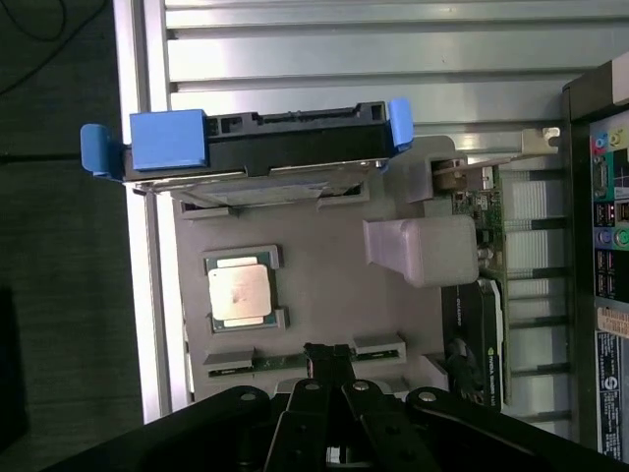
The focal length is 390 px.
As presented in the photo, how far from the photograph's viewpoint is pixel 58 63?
108.7 cm

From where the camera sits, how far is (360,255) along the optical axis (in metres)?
0.291

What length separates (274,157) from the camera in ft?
0.463

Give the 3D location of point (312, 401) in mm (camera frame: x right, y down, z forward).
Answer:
(0, 41, 98)

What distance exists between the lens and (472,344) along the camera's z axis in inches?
9.38

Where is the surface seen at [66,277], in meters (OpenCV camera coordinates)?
(-0.710, 0.107, 1.100)

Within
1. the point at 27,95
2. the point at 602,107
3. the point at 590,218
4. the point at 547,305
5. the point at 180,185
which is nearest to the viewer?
the point at 180,185

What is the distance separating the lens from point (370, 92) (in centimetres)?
30.0

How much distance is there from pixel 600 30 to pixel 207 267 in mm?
356

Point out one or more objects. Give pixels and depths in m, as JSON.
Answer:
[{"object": "ram", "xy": [276, 363], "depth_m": 0.283}, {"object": "blue caddy", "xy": [257, 147], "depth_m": 0.141}, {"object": "silver CPU", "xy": [241, 296], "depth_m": 0.275}]

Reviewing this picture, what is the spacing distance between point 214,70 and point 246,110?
0.126ft

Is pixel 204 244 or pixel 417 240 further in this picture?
pixel 204 244

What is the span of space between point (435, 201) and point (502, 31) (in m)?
0.150

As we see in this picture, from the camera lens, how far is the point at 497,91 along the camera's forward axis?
0.303 m

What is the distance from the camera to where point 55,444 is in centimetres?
111.3

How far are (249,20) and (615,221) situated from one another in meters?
0.306

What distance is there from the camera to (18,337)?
43.41 inches

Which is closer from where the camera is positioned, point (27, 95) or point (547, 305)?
point (547, 305)
